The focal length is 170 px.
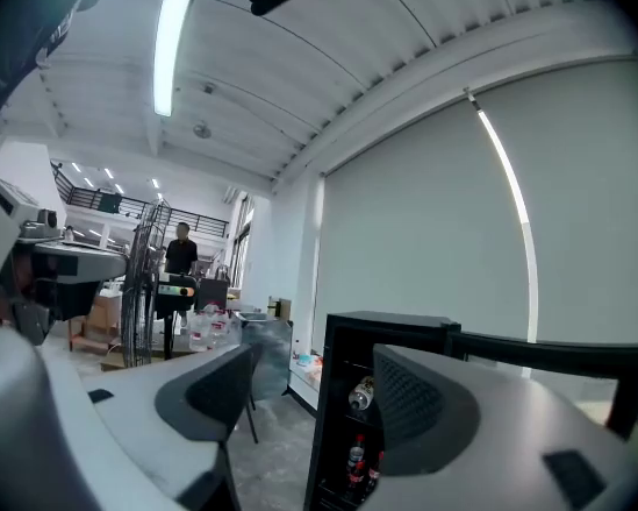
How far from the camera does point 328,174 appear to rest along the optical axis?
231.7 cm

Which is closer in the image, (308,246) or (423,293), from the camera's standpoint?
(423,293)

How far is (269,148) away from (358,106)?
139.6cm

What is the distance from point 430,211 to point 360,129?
3.926 feet

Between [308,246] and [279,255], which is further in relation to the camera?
[279,255]

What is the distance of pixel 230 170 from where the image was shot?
104.54 inches

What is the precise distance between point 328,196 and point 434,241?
1.46 m

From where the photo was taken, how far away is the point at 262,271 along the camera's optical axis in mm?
2935

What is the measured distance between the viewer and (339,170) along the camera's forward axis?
2129 mm

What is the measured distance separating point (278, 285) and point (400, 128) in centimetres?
234.4

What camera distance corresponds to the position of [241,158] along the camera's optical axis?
99.35 inches

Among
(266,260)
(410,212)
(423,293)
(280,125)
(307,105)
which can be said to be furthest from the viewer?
(266,260)

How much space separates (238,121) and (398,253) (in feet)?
7.82

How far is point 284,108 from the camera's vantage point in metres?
1.67

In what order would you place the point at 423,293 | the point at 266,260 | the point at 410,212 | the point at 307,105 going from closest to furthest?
the point at 423,293, the point at 410,212, the point at 307,105, the point at 266,260

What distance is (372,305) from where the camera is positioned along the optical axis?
141.4 cm

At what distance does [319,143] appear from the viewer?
2010 mm

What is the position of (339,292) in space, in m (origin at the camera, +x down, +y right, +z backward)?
(0.377, 0.214, -1.739)

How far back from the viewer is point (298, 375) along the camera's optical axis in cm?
158.7

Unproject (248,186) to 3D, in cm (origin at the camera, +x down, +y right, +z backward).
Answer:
(-121.9, -123.5, -284.2)

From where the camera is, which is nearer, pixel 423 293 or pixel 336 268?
pixel 423 293

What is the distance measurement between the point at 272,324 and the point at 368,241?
1.25m

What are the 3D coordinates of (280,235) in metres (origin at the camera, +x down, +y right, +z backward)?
(-0.301, -0.574, -2.575)
